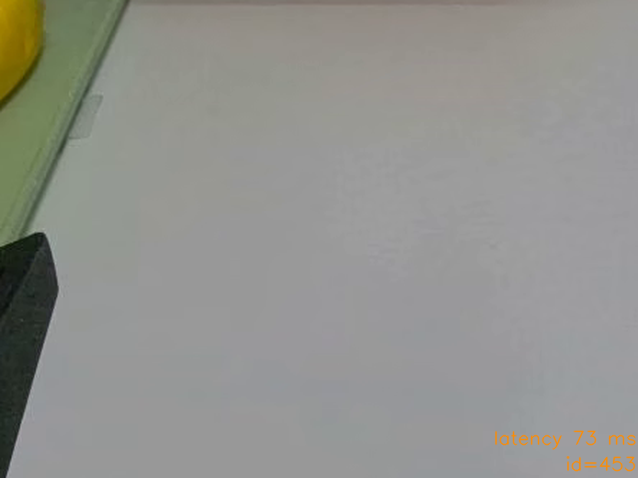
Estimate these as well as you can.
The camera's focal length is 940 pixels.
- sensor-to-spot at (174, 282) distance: 278 millimetres
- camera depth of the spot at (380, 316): 265 millimetres
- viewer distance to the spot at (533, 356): 252 millimetres
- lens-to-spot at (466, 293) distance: 273 millimetres
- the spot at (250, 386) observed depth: 245 millimetres
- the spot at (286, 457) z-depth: 225 millimetres
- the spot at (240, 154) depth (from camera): 332 millimetres
